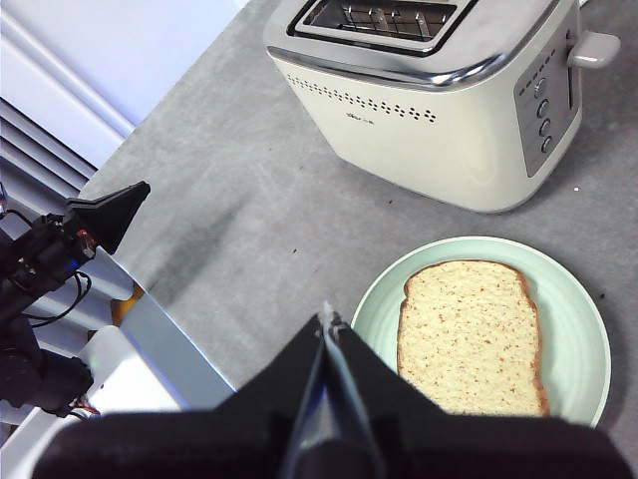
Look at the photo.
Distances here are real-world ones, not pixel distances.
the point at x=601, y=15 / the point at x=454, y=360 distance: 16.6 inches
the point at x=451, y=335 / the point at x=271, y=71 distance: 20.9 inches
the point at x=549, y=214 / the point at x=3, y=71 distance: 50.8 inches
